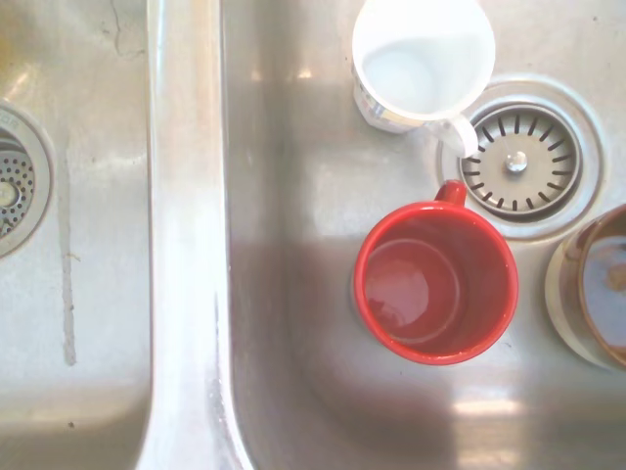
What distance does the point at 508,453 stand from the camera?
1.382ft

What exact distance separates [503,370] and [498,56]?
9.08 inches

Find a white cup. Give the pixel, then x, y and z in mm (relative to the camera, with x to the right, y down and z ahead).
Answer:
(423, 61), at (72, -125, 416)

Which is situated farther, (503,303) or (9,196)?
(9,196)

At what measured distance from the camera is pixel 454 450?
0.42m

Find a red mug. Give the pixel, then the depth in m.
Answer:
(435, 284), 0.426 m

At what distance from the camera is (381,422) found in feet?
1.39

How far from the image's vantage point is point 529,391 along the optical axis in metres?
0.43

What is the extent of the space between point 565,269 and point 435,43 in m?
0.17

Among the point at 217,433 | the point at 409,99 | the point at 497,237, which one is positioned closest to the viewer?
the point at 217,433

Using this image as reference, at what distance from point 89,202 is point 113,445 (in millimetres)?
174

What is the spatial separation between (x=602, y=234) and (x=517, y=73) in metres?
0.13

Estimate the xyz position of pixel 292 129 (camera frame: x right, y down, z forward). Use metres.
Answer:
(-0.021, -0.080, 0.432)

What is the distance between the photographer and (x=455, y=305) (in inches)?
16.64

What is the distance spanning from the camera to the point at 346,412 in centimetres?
42.2

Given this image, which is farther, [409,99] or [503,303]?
[409,99]

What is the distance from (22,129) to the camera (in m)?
0.43

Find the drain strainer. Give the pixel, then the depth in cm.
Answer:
[518,162], 43.3 cm

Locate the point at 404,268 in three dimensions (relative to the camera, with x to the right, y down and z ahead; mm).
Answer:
(61, 22, 427)

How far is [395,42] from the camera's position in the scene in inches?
16.13
